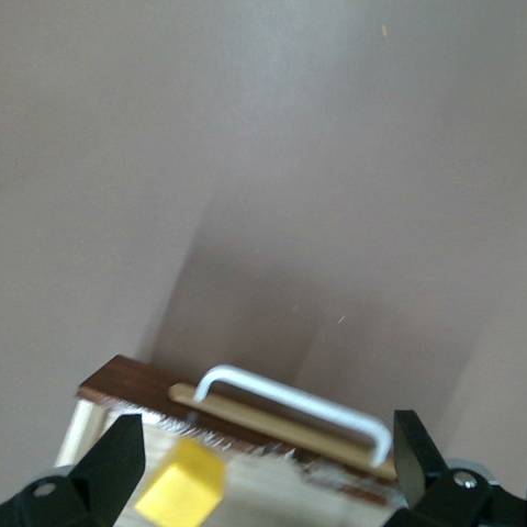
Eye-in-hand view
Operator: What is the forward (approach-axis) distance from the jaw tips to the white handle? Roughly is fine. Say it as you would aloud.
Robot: one hundred seventy-two millimetres
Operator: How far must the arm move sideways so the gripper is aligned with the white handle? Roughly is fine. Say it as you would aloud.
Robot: left: fourteen millimetres
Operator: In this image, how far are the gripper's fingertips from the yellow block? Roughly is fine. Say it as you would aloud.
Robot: two hundred fifteen millimetres
